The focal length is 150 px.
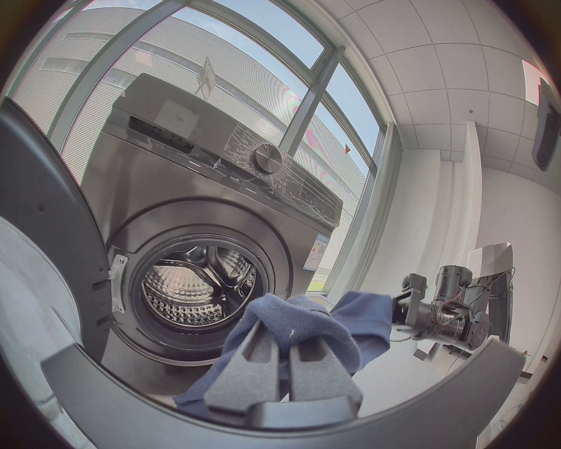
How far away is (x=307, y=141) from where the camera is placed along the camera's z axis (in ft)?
4.159

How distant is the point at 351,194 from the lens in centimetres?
190.7

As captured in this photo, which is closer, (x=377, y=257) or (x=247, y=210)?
(x=247, y=210)

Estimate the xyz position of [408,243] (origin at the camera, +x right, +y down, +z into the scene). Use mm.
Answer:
(1911, 289, 1842)

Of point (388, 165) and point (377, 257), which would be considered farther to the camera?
point (377, 257)

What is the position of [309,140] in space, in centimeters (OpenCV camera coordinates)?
(27.1, -77.9, 127.8)

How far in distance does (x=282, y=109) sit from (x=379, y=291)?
2631mm

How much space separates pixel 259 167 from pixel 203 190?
0.109 m

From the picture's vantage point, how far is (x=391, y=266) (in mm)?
1927

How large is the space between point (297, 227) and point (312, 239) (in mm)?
69

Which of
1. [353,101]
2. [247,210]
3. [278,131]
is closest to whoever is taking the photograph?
[247,210]

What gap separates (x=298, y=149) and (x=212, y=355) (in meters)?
1.411

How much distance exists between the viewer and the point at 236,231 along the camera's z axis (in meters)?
0.301

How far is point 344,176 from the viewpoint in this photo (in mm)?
1724

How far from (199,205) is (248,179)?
0.327 feet

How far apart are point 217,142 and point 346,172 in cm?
184.1

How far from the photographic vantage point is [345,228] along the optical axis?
6.599 ft

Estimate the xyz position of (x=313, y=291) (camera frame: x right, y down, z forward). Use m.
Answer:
(0.451, 0.911, 1.937)

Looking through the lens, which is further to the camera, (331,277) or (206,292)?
(331,277)

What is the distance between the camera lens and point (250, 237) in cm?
32.0

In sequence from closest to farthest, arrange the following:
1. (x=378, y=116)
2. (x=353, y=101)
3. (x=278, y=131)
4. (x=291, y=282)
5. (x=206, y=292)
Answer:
(x=291, y=282) → (x=206, y=292) → (x=278, y=131) → (x=353, y=101) → (x=378, y=116)

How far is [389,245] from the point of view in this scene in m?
2.032

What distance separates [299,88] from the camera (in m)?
1.122
